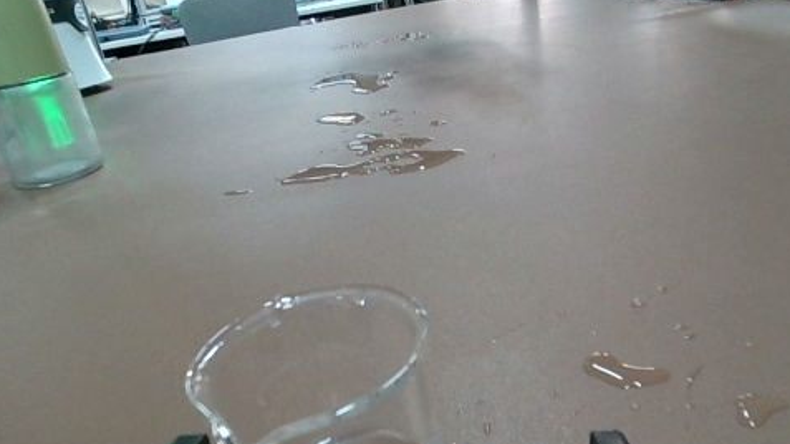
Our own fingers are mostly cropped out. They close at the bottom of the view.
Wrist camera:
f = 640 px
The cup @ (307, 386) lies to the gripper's left.
